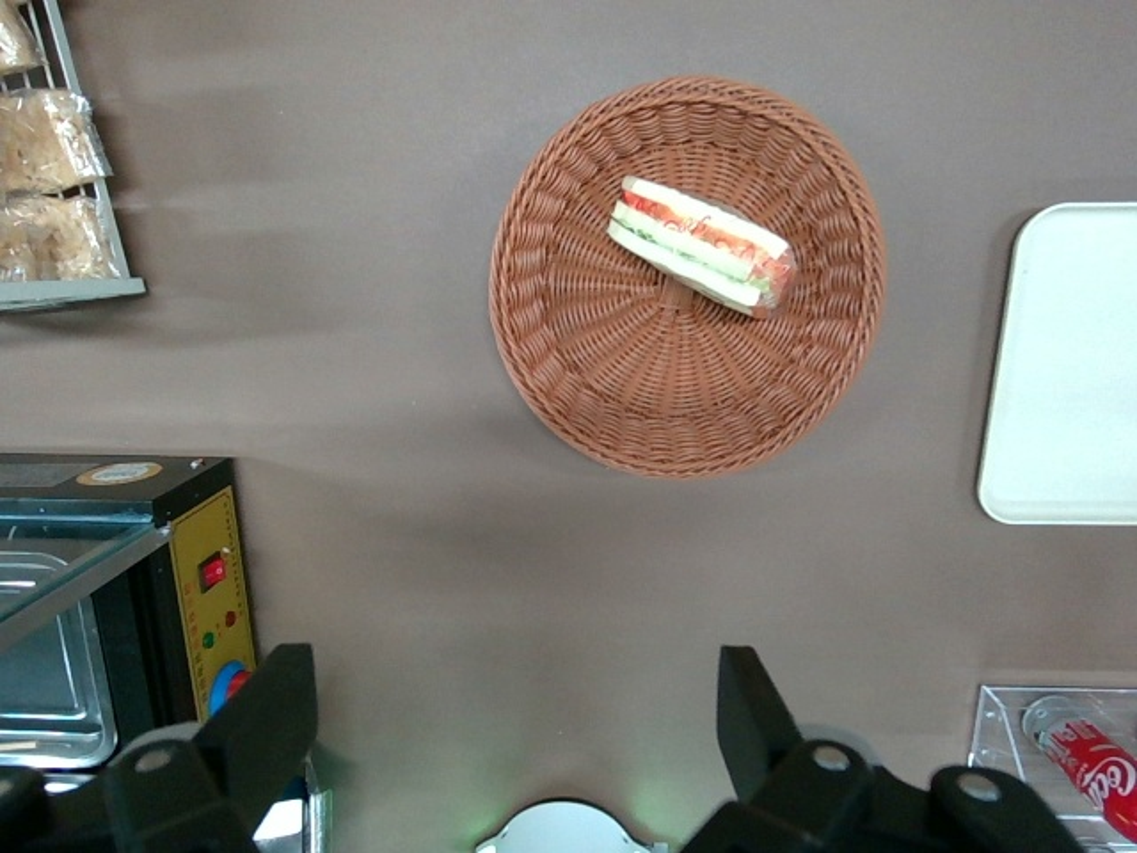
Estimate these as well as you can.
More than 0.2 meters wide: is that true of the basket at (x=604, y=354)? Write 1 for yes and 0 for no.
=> 1
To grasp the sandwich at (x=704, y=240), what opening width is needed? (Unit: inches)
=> 2 inches
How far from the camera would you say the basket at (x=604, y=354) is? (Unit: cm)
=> 57 centimeters
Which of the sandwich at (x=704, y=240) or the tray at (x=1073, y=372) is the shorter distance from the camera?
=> the sandwich
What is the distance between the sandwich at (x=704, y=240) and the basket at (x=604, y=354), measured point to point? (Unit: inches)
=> 6 inches
